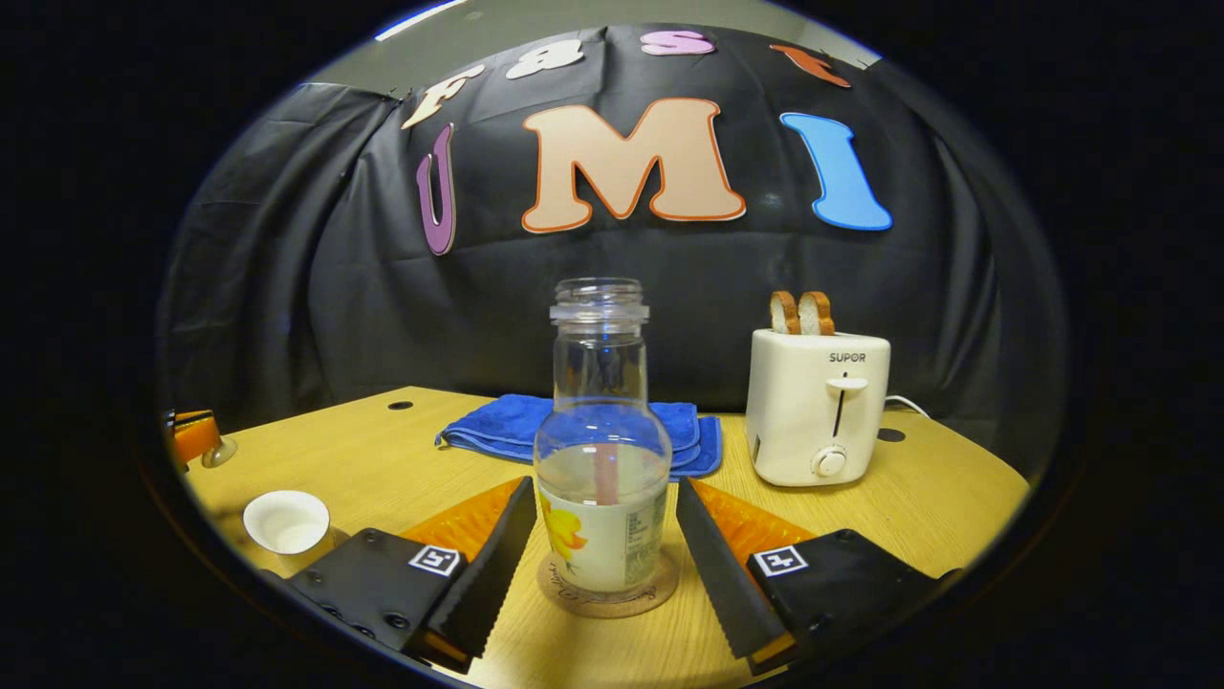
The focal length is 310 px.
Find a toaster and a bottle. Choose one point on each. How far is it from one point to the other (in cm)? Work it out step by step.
Toaster: pixel (815, 407), depth ≈ 21.7 cm
Bottle: pixel (602, 459), depth ≈ 10.7 cm
Gap in the image plane ≈ 17.8 cm
Depth gap = 21.7 - 10.7 = 11.0 cm
Total distance = √(gap in the image plane² + depth gap²) = √(17.8² + 11.0²) = 20.9 cm
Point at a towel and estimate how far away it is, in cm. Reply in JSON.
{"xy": [512, 425], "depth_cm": 40.4}
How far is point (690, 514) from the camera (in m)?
0.12
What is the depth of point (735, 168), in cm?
37.5
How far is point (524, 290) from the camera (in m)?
0.52
